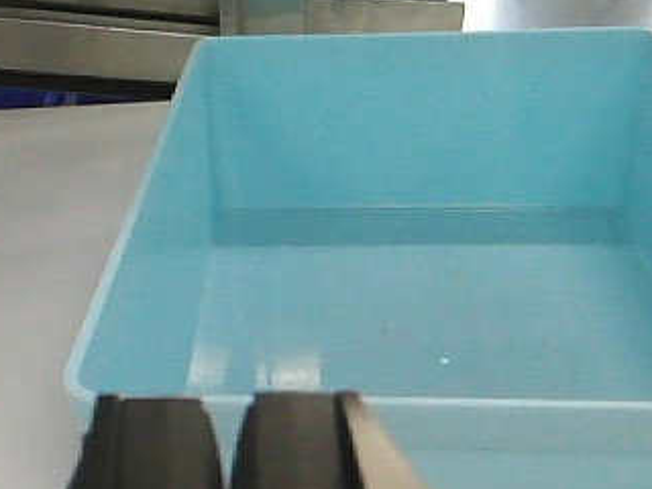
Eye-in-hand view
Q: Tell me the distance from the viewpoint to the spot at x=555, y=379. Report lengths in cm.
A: 44.9 centimeters
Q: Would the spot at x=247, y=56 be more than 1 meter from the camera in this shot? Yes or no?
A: no
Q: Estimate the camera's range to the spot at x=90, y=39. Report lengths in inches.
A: 28.3 inches
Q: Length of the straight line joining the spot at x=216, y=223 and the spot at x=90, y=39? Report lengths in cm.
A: 22.9 centimeters
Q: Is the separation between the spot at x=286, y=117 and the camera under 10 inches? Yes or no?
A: no
